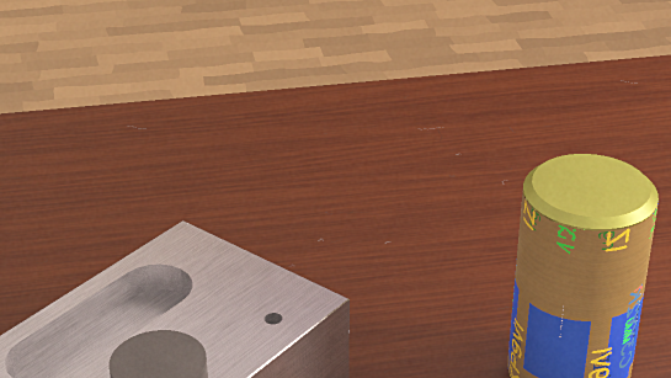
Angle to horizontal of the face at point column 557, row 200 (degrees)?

around 1 deg

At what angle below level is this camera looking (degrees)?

around 33 deg

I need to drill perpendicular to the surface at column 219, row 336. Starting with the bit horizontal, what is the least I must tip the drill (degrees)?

around 90 deg

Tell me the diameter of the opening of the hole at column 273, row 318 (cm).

around 0.9 centimetres

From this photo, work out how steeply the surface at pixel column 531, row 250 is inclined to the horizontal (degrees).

around 90 deg

